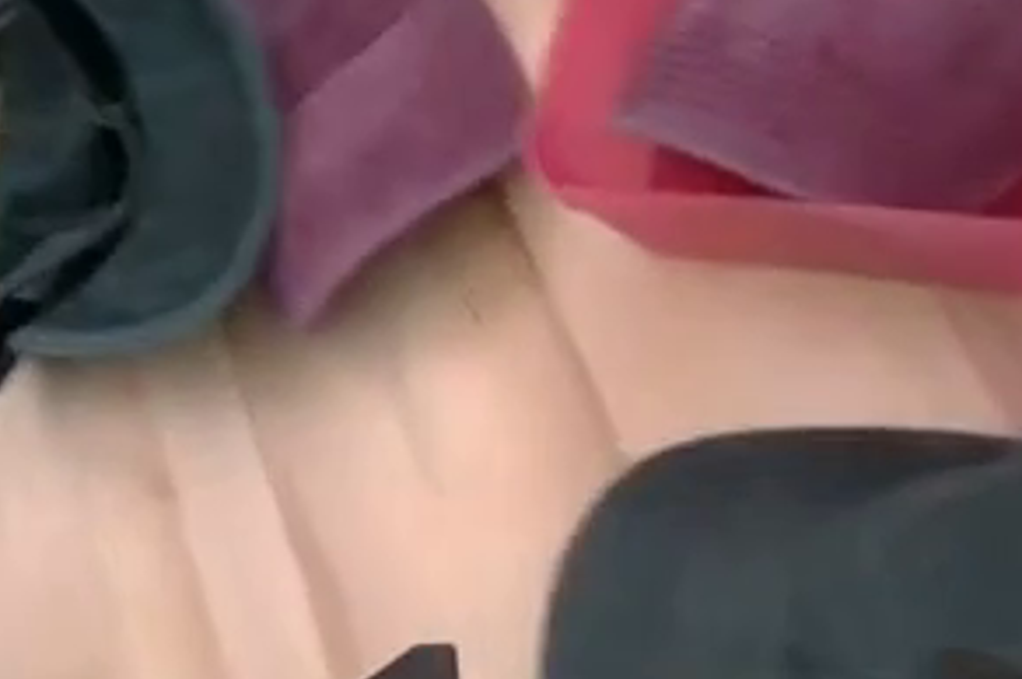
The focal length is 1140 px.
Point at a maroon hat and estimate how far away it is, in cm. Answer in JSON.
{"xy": [400, 85], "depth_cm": 42.1}
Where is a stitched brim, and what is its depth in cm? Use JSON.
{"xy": [873, 78], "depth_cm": 31.1}
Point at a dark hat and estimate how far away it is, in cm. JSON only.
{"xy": [796, 558], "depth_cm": 31.8}
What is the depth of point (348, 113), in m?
0.42
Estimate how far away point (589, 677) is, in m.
0.34
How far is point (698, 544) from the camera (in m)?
0.34
